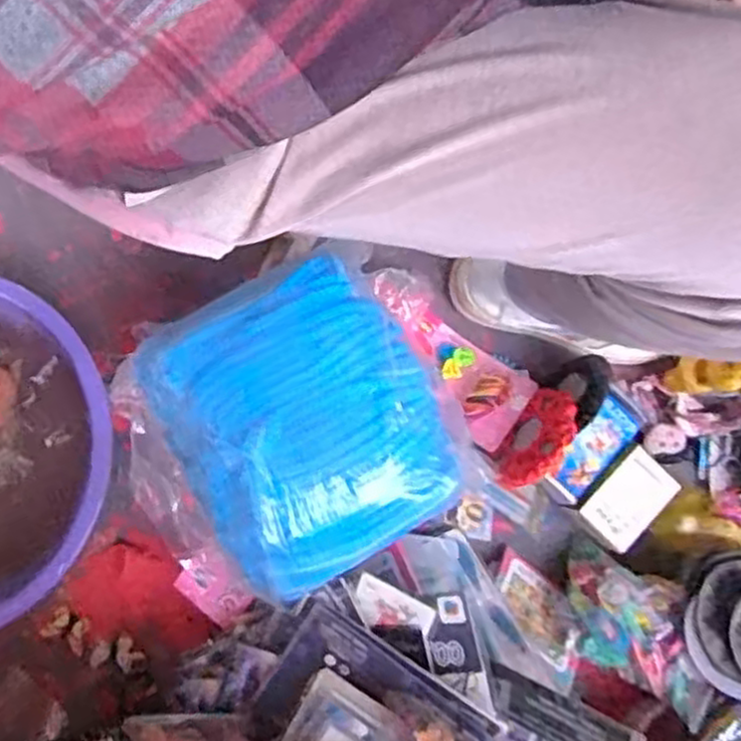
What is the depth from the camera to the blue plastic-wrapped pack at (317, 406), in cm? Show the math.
Edge pixels: (233, 289), (377, 554)
Actual size across the line of sight: about 23.0 cm
Apparent size = sqrt((377 - 233)^2 + (554 - 289)^2) = 302 px
Focal length: about 750 px
Distance from the camera = focal length * actual size / apparent size = 750 * 23.0 / 302 = 57.1 cm
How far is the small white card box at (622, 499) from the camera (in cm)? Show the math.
Edge pixels: (662, 465), (597, 537)
Actual size across the line of sight: about 8.4 cm
Apparent size = sqrt((662 - 597)^2 + (537 - 465)^2) = 97 px
Distance from the camera = focal length * actual size / apparent size = 750 * 8.4 / 97 = 64.9 cm
